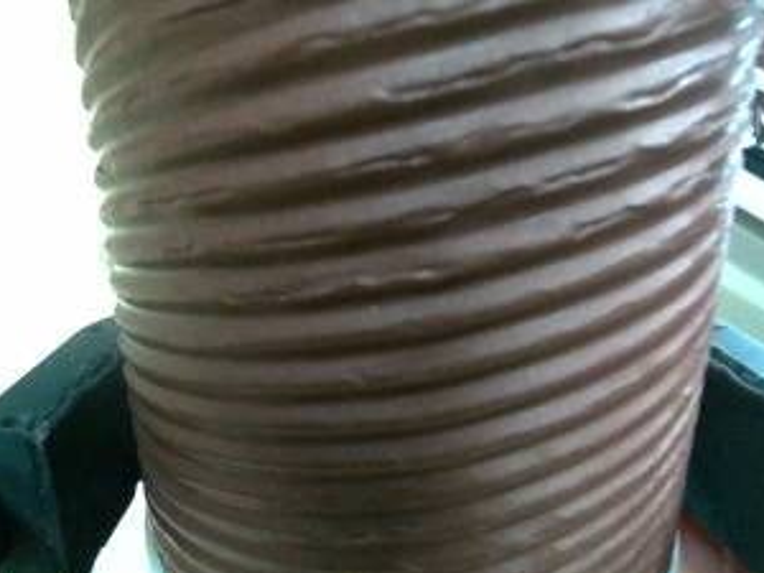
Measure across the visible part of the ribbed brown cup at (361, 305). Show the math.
Actual span ≈ 6.5 cm
Endpoints: (118, 305), (714, 305)
Span in pixels = 714 − 118 = 596 px
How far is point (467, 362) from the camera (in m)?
0.050
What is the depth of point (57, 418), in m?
0.064
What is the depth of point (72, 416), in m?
0.067
